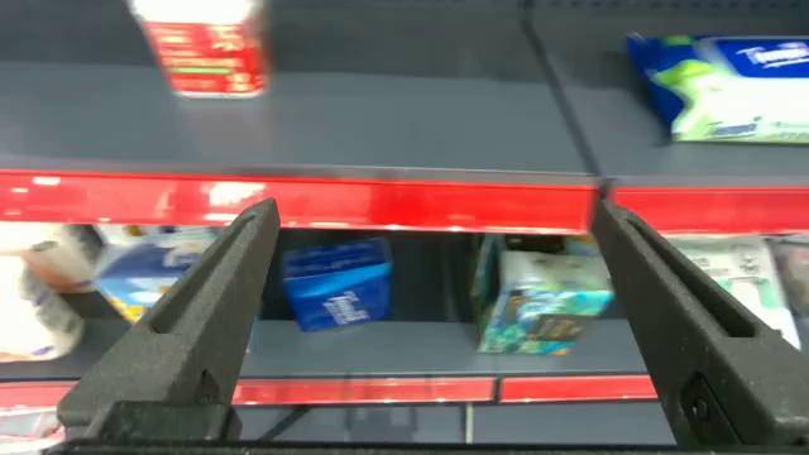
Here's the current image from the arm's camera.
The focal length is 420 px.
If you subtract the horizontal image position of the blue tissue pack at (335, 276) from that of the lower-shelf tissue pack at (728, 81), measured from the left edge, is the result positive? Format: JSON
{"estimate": "yes"}
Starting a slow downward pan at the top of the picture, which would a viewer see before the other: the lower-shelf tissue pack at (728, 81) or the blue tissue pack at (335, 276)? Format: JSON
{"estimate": "the lower-shelf tissue pack"}
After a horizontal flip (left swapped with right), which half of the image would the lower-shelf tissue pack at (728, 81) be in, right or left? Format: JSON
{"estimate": "left"}
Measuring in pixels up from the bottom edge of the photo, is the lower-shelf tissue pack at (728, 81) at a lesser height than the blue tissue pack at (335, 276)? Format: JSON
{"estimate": "no"}
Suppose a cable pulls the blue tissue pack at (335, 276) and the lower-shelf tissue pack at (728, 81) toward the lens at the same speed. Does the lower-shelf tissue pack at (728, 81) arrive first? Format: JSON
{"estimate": "yes"}
